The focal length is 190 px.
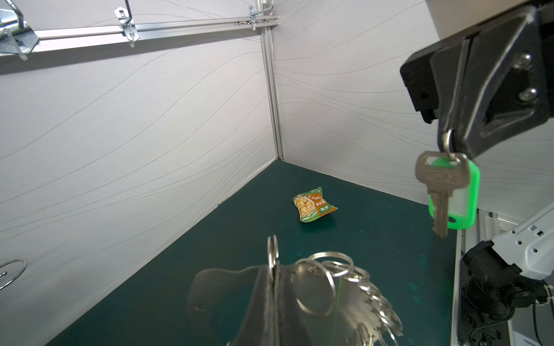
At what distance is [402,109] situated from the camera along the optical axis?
612 mm

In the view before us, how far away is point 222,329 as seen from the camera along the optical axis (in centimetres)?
44.2

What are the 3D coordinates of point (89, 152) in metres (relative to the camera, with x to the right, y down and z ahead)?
(-0.440, -0.031, 0.464)

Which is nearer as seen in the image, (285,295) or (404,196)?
(285,295)

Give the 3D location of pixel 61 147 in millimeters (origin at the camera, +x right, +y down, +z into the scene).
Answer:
(-466, -40, 425)

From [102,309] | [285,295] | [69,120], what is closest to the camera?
[285,295]

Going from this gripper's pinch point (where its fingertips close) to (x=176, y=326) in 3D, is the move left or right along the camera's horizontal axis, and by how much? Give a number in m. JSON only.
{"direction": "left", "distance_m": 0.230}

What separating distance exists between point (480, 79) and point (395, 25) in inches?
22.85

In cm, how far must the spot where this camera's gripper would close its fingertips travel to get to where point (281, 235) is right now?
55.7

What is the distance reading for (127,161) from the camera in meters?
0.527

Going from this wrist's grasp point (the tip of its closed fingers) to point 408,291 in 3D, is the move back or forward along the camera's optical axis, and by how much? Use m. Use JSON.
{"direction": "forward", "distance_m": 0.356}

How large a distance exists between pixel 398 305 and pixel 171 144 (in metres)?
0.719

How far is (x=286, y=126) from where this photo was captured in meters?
0.955

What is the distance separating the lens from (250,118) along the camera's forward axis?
84.9 cm

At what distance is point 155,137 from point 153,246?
336 mm

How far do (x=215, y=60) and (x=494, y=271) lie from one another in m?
0.844

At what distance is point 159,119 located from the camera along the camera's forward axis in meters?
0.565

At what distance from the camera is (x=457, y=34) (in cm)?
13.8

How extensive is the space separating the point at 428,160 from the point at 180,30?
617 mm

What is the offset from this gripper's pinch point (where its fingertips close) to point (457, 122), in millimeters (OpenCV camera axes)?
(101, -74, 11)

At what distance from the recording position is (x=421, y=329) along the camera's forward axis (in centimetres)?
39.5

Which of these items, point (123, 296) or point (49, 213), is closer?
point (49, 213)

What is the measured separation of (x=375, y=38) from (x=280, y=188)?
57.8 centimetres

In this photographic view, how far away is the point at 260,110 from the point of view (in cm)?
89.1

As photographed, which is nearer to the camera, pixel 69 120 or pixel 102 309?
pixel 69 120

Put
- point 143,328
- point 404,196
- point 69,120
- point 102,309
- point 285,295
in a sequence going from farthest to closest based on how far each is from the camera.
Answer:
point 404,196 > point 102,309 > point 143,328 > point 69,120 > point 285,295

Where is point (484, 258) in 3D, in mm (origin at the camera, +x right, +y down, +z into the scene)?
(389, 157, 357)
